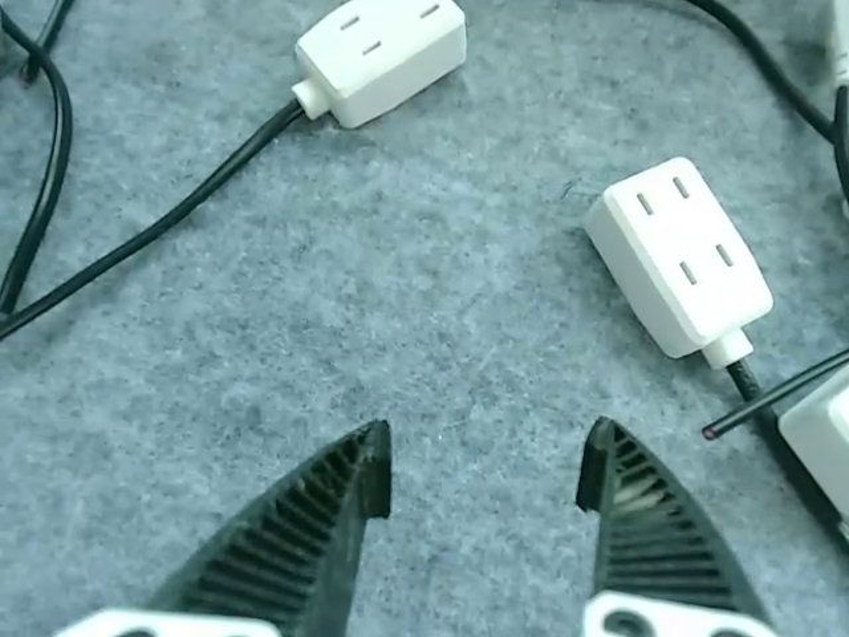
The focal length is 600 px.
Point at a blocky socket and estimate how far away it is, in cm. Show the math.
Location: (679, 251)
Opposite edges: (628, 178), (740, 358)
Size in pixels = sqrt((740 - 628)^2 + (358 - 178)^2) = 212 px
Real size: about 5.8 cm
Distance = focal length * real size / size in pixels = 600 * 5.8 / 212 = 16.4 cm
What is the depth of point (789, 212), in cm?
19.0
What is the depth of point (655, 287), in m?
0.161
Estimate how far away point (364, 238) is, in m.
0.177
